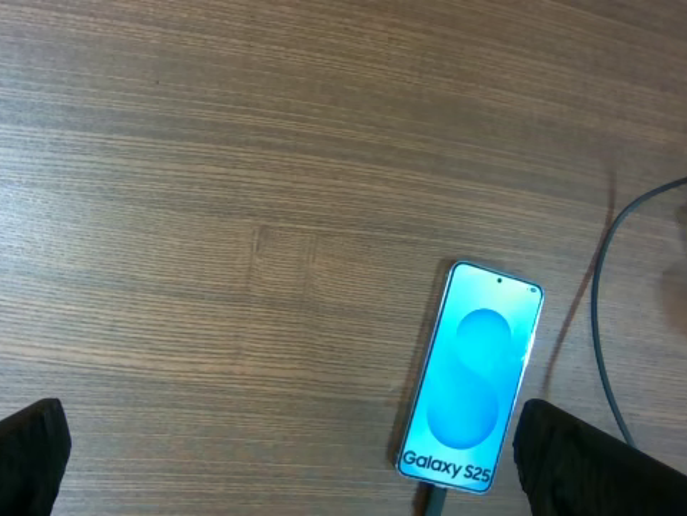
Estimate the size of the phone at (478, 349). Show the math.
Actual span ≈ 14.6 cm
Edge pixels: (441, 485), (499, 273)
Span in the image = sqrt((499 - 441)^2 + (485 - 273)^2) = 220 px
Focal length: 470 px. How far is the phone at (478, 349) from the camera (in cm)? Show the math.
Distance = focal length * actual span / span in the image = 470 * 14.6 / 220 = 31.2 cm
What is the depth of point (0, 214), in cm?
26.7
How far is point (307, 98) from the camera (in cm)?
29.8
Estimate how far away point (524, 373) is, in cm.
32.5
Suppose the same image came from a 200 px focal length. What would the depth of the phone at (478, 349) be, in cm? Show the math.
Distance = focal length * actual span / span in the image = 200 * 14.6 / 220 = 13.3 cm
